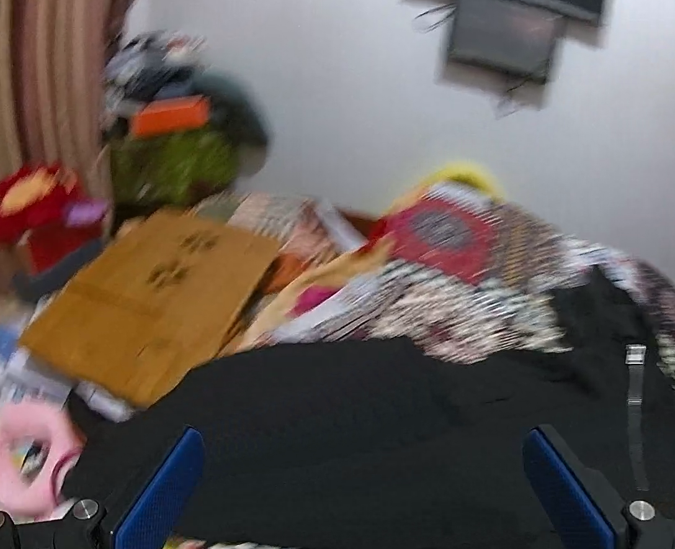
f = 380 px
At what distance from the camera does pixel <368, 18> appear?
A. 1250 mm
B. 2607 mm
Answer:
A
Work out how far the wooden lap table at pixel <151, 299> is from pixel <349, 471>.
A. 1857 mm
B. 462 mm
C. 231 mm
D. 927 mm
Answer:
B
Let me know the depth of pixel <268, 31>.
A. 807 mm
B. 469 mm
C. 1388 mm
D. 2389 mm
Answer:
C
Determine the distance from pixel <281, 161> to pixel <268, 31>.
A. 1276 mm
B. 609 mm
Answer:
B
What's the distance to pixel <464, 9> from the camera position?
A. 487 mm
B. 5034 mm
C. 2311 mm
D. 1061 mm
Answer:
D
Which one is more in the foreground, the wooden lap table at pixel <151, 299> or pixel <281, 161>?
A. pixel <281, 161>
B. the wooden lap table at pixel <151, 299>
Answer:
B
